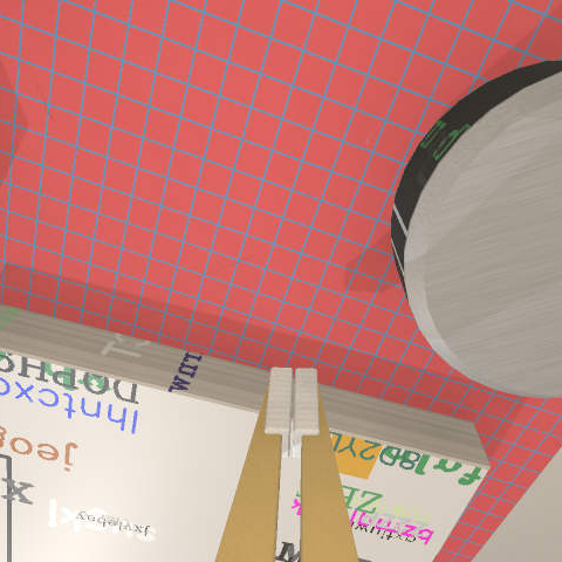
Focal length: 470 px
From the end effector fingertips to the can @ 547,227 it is 8 centimeters.
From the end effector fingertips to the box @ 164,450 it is 6 centimeters.
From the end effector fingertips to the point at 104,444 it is 7 centimeters.
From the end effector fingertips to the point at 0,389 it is 9 centimeters.
